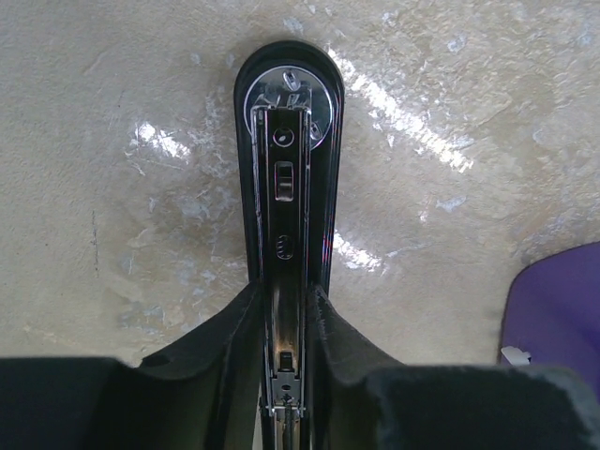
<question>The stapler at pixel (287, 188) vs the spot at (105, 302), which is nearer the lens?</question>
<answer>stapler at pixel (287, 188)</answer>
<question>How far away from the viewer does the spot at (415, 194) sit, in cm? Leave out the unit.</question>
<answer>15.5</answer>
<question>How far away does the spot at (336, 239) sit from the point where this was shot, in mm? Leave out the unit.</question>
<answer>161</answer>
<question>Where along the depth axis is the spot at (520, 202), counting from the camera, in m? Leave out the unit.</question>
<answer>0.163</answer>
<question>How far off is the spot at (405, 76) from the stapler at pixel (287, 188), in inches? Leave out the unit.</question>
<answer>2.4</answer>
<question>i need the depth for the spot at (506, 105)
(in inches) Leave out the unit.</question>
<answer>5.6</answer>
